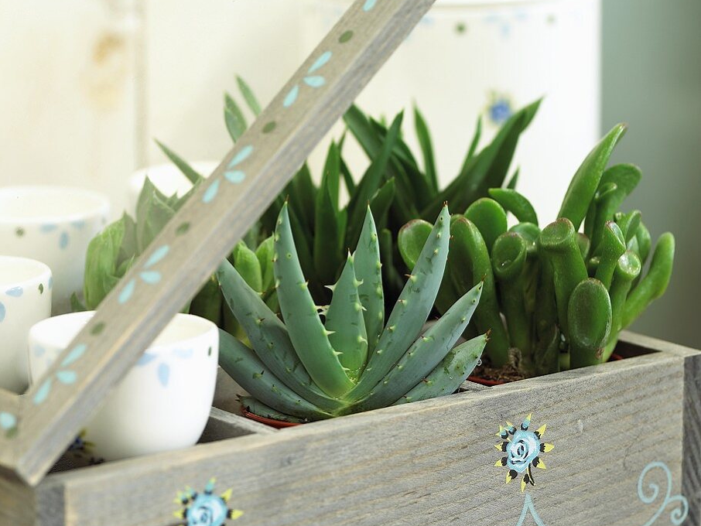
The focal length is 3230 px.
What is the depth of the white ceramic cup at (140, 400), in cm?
115.1
